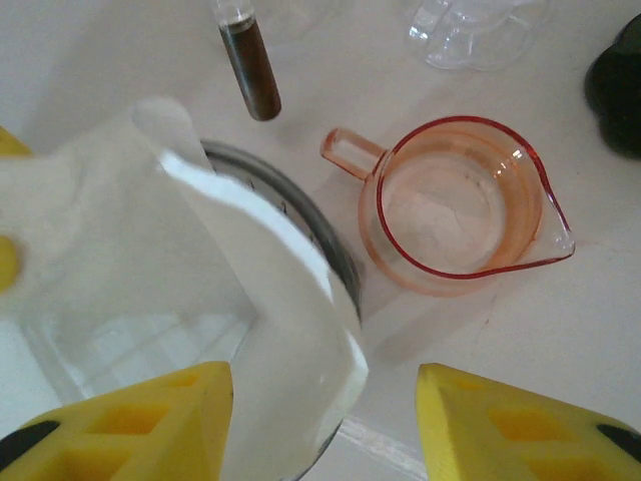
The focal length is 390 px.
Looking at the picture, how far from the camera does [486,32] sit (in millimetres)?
260

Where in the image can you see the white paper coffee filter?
(190,251)

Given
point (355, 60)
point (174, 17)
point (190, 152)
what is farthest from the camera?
point (174, 17)

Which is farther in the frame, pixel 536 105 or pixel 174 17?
pixel 174 17

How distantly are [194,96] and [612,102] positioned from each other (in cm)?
28.0

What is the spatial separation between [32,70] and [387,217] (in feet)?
1.032

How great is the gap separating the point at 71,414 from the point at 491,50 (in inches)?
11.55

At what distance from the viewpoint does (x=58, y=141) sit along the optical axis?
315 millimetres

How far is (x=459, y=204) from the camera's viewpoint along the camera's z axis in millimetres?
258

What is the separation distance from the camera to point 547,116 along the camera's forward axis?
251 mm

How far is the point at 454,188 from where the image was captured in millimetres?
260

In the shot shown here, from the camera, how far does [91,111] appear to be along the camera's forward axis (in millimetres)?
311

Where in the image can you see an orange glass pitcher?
[461,205]

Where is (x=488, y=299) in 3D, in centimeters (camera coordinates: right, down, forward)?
(10.9, 3.8, 25.3)

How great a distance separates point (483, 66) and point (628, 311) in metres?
0.179

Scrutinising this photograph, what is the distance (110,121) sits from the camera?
1.009 ft

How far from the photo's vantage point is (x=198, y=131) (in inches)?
11.58

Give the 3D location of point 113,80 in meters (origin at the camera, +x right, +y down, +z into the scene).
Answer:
(-0.162, -0.127, 0.309)
